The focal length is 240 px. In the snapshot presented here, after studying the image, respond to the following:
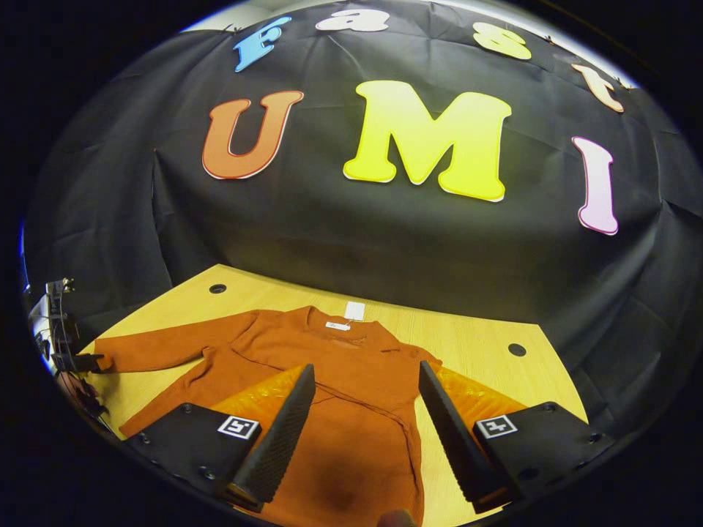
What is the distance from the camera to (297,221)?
1.804 feet

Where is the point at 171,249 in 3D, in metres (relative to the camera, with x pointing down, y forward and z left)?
(-0.066, 0.684, 0.677)

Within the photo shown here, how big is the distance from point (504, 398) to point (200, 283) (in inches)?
30.68

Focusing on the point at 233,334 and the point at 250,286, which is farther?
the point at 250,286

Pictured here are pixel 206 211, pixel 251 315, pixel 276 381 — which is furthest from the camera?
pixel 206 211

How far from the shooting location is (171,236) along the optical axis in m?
0.66

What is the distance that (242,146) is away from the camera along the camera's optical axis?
0.49m

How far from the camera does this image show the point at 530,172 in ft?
1.18

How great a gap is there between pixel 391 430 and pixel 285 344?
262mm

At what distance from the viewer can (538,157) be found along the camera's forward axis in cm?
34.0

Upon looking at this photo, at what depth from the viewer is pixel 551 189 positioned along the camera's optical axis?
1.171 feet

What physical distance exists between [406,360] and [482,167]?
47.1 cm

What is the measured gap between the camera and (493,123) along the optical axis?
34.4cm

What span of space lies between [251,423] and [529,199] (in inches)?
22.84

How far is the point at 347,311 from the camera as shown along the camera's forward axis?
58.5 centimetres

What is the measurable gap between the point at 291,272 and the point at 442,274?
0.41 meters

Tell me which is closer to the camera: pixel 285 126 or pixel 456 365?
pixel 456 365

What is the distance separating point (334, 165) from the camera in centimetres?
47.0

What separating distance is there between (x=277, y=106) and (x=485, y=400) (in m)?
0.69

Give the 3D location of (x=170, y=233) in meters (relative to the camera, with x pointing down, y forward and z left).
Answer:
(-0.127, 0.659, 0.666)

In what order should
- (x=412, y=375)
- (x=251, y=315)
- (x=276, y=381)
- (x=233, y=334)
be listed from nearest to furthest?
(x=276, y=381) < (x=412, y=375) < (x=233, y=334) < (x=251, y=315)

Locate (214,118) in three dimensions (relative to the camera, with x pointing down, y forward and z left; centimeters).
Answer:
(-49.2, 47.7, 42.1)
